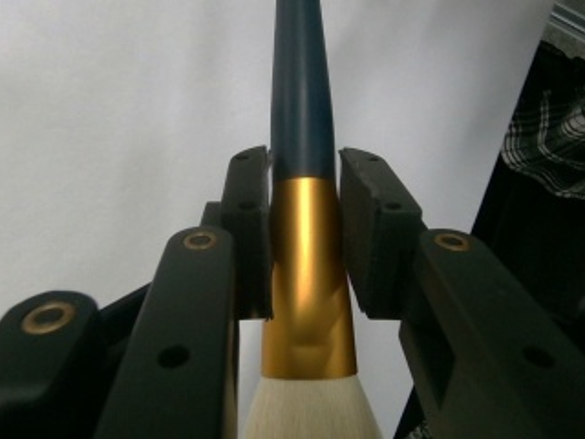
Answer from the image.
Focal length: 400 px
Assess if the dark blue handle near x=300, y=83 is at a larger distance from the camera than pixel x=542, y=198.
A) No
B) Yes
A
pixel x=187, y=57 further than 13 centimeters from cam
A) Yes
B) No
A
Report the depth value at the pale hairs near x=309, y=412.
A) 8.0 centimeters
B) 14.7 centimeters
A
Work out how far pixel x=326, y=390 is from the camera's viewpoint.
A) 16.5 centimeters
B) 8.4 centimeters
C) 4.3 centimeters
B
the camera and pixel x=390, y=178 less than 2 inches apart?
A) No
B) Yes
A
